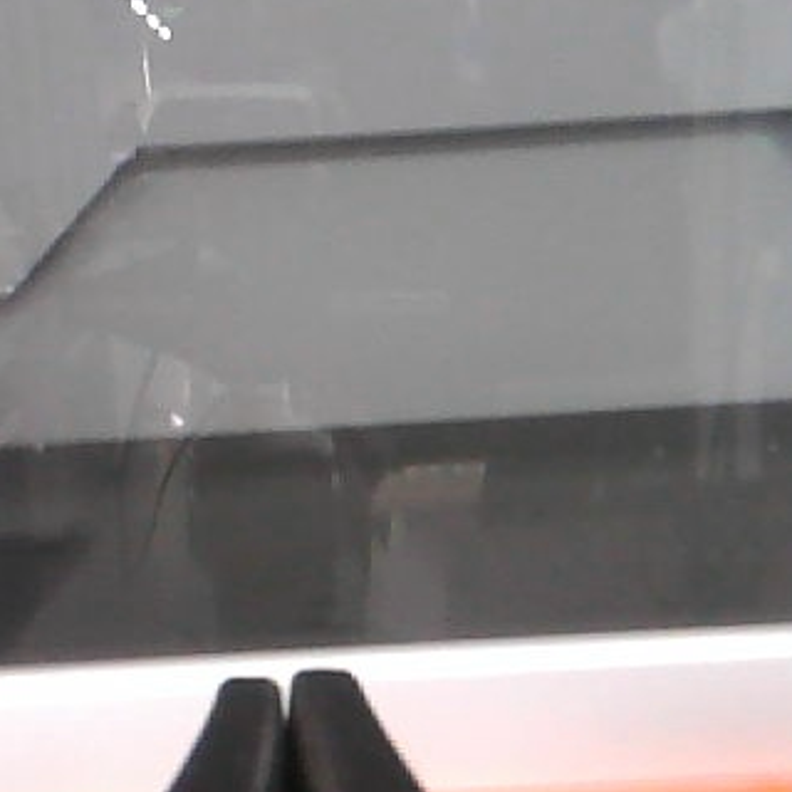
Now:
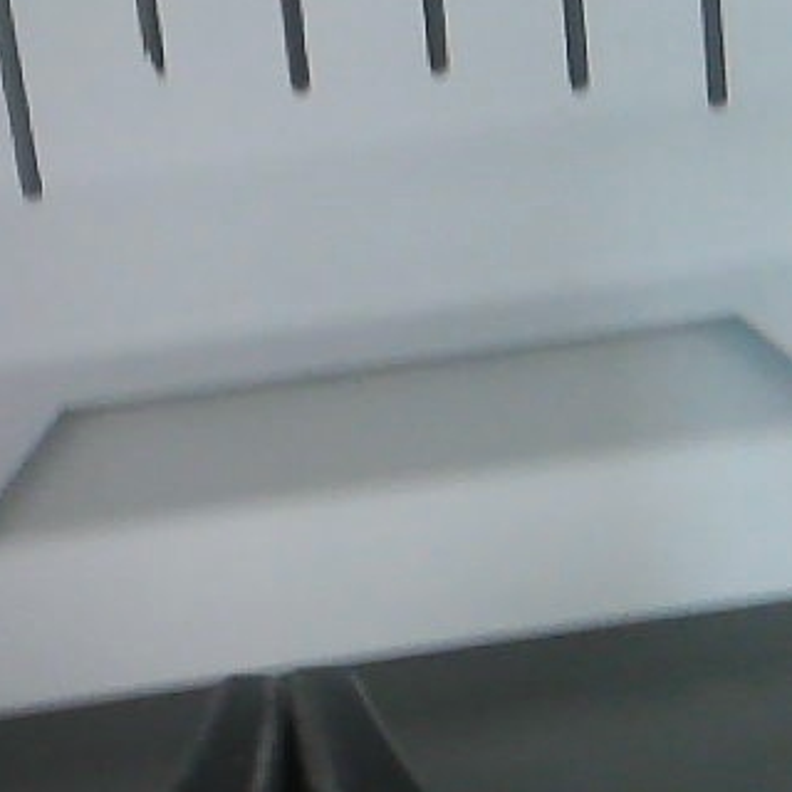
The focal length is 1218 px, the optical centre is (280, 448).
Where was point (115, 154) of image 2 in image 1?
out of view
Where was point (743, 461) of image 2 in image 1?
[784, 259]
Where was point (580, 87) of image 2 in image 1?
out of view
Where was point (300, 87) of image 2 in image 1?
out of view
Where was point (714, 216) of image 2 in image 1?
[783, 5]
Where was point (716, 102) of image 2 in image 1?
out of view
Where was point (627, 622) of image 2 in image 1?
[653, 408]
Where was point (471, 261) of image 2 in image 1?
[540, 31]
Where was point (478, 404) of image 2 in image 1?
[533, 180]
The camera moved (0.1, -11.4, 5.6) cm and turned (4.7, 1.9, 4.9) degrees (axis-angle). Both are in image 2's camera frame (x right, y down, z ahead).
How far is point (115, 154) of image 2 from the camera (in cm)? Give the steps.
Same point in image 1: out of view, so can't triangulate
Estimated depth ≈ 86.4 cm
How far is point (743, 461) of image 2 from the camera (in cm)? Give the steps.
Same point in image 1: (784, 259)
Lens distortion: small
With the camera's turn undone = (784, 259) rotated by (-4.7, -1.9, -4.9) degrees = (719, 322)
Disparity in y = 322 - 461 = -139 px
Pixels from centre = 322 - 448 = -126 px
Depth = (focal length × move down - pixels from centre × move ahead) / disparity = (1218 × (-11.4) - (-126) × 5.6) / (-139) = (-13885.2 - (-705.6)) / (-139) = -13179.6 / (-139) = 94.8 cm
